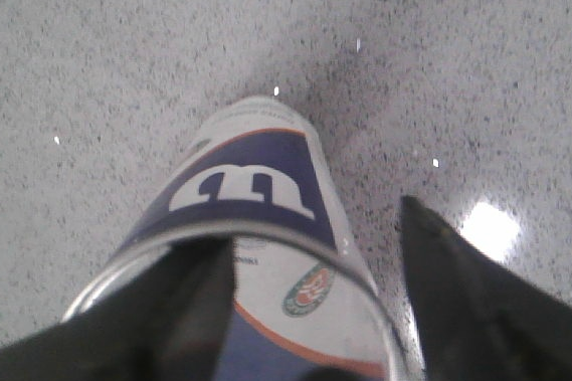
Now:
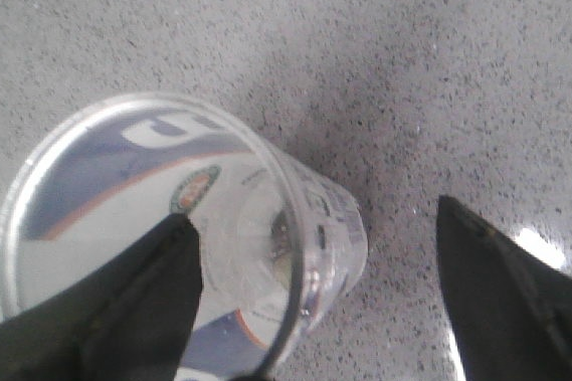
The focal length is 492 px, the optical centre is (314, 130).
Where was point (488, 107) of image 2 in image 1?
[423, 24]
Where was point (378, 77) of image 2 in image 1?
out of view
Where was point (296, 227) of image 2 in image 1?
moved
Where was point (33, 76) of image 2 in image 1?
out of view
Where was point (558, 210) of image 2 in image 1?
[486, 118]
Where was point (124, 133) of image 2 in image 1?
moved
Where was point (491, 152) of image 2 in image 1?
[426, 66]
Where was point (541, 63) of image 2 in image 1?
out of view
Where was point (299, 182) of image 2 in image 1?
moved
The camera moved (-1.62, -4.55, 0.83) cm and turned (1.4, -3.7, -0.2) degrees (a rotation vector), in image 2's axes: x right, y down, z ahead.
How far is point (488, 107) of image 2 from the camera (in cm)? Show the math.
In image 1: (423, 24)
Lens distortion: small
With the camera's turn undone = (423, 24) rotated by (-1.4, 3.7, 0.2) degrees = (457, 35)
Parallax in y = 35 − 107 = -72 px
Pixels from centre = 35 − 130 = -95 px
Depth = (focal length × move down − pixels from centre × move ahead) ÷ parallax = (492 × (-4.55) − (-95) × 0.83) ÷ (-72) = (-2238.6 − (-78.85)) ÷ (-72) = -2159.75 ÷ (-72) = 30.0 cm
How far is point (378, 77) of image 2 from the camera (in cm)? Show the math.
In image 1: out of view, so can't triangulate
Depth by eye ≈ 32.3 cm
